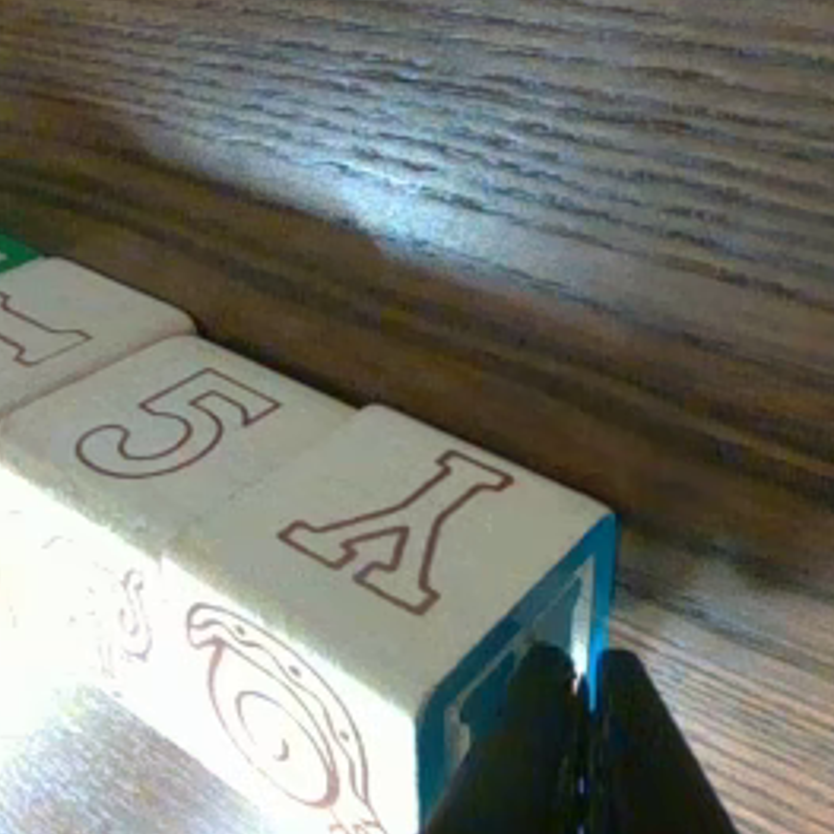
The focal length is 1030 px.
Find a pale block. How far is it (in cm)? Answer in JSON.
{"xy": [128, 451], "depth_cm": 10.6}
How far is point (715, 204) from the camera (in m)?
0.083
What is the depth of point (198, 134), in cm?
11.5
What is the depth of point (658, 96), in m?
0.082
